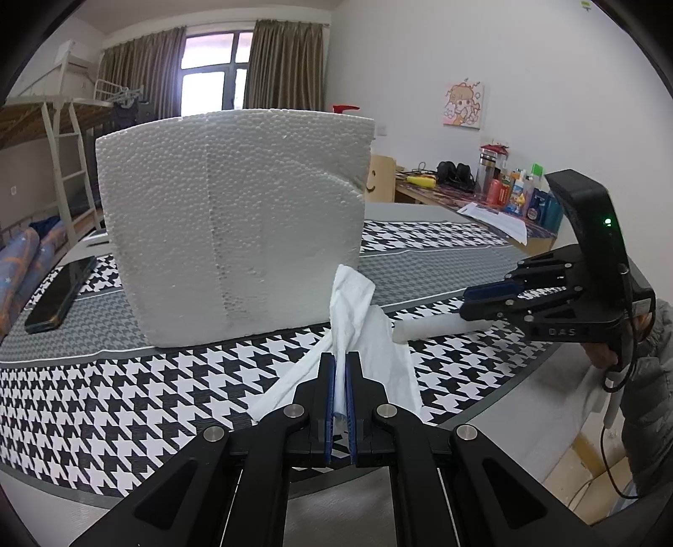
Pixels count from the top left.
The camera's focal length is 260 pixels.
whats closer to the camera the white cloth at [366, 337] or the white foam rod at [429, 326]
The white cloth
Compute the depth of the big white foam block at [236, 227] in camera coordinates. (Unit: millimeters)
142 mm
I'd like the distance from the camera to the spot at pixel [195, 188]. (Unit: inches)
4.7 in
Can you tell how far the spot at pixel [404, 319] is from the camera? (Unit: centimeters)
23.5 cm
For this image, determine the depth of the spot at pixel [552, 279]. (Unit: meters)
0.176 m
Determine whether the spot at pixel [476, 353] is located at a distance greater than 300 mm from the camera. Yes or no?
No
